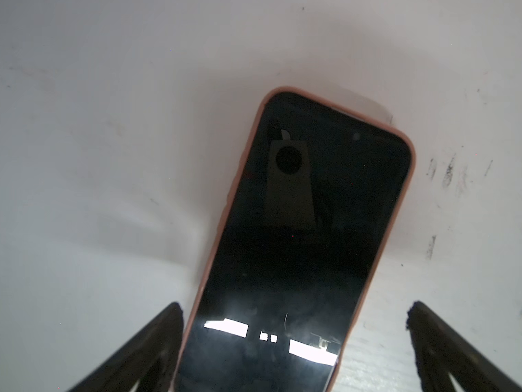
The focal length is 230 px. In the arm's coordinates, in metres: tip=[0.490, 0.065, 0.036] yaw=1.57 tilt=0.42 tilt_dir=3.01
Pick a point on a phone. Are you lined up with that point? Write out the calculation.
Phone: pixel (324, 173)
Where the gripper would land: (291, 295)
Offset right in the image ≈ 0.015 m
Offset up in the image ≈ 0.054 m
Image right, in the arm's axes = (cos(yaw), sin(yaw)) = (cos(1.57), sin(1.57)) = (0.001, 1.000)
Image up, in the arm's axes = (-sin(yaw), cos(yaw)) = (-1.000, 0.001)
Move = offset right * image right + offset up * image up = 0.015 * (0.001, 1.000) + 0.054 * (-1.000, 0.001) = (-0.054, 0.015) m
New position = tip + move = (0.490, 0.065) + (-0.054, 0.015) = (0.436, 0.080) m
Distance to move = sqrt((-0.054)^2 + 0.015^2) = 0.056 m
Lined up (within 0.02 m)? 0.056 >= 0.02, so no
